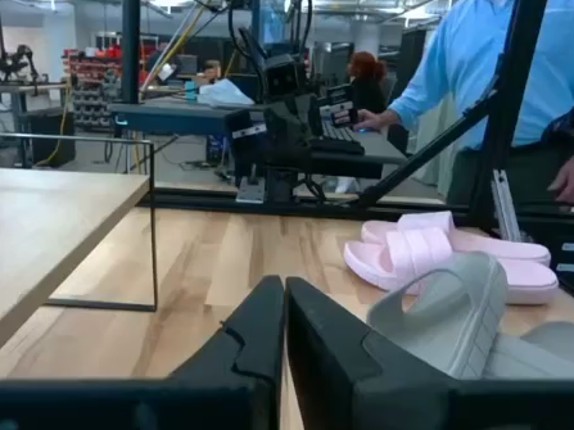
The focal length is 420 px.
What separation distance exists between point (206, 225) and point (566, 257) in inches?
25.24

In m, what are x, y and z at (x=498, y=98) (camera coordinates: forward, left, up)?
(0.731, -0.351, 0.195)

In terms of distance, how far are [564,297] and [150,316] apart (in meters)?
0.50

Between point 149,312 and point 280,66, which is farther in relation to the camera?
point 280,66

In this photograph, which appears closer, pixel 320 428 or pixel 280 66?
pixel 320 428

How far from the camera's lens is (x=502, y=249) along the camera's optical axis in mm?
569

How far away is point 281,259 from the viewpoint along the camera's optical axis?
0.56 m

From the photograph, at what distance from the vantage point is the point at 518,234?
2.274 ft

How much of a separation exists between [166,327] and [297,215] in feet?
1.24

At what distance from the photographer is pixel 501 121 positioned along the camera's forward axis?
739 millimetres

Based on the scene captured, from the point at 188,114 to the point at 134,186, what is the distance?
29.98 inches

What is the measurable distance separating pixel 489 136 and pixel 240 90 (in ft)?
2.32

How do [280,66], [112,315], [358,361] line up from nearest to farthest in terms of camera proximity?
[358,361], [112,315], [280,66]

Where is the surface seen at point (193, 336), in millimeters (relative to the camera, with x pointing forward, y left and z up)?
(393, 91, -118)

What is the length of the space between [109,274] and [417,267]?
1.159 ft

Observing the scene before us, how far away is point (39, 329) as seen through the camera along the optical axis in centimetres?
37.7

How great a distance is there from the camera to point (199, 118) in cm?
105.0

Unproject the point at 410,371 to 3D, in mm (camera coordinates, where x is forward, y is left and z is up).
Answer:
(61, -17, -22)

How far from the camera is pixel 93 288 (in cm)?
44.7

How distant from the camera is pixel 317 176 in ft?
3.20

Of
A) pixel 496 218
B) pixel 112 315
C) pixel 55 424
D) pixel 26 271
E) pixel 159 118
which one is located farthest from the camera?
pixel 159 118

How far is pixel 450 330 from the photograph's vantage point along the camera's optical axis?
328 mm

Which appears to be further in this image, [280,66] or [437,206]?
[437,206]
